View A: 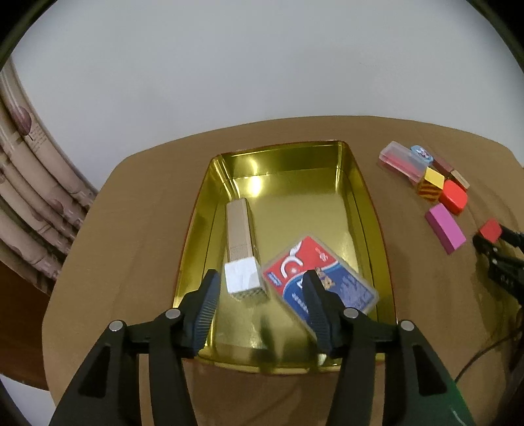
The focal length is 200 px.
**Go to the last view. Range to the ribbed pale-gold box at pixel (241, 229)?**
about 21.6 centimetres

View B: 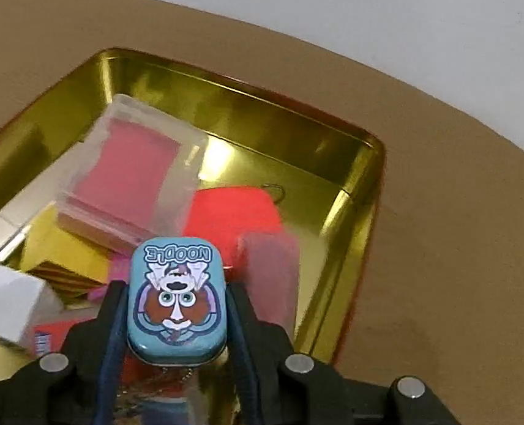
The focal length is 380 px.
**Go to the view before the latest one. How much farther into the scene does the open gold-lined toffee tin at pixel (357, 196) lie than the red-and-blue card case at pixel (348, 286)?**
about 6.1 centimetres

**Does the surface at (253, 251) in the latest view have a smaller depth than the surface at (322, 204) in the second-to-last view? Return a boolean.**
true

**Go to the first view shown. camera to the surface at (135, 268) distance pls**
about 23.7 centimetres

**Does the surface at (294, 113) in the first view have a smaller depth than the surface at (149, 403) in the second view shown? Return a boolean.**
false

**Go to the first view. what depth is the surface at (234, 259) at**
about 19.8 centimetres

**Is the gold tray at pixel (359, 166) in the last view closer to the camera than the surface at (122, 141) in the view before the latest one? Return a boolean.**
true

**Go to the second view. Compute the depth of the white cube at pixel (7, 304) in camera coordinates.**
about 13.3 centimetres

